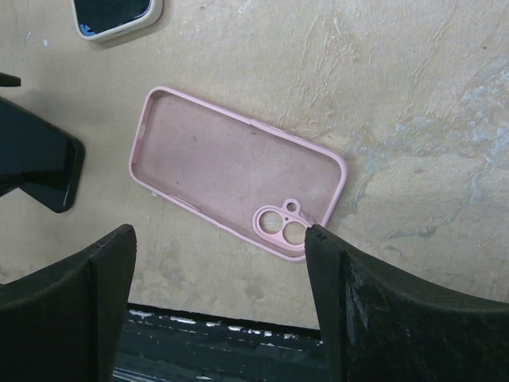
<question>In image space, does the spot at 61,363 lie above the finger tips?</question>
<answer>no</answer>
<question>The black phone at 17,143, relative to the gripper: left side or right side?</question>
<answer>left</answer>
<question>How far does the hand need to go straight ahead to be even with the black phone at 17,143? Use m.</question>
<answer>0.155 m</answer>
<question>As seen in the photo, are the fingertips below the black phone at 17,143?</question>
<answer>yes</answer>
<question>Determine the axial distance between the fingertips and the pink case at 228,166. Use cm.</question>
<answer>8.7 cm</answer>
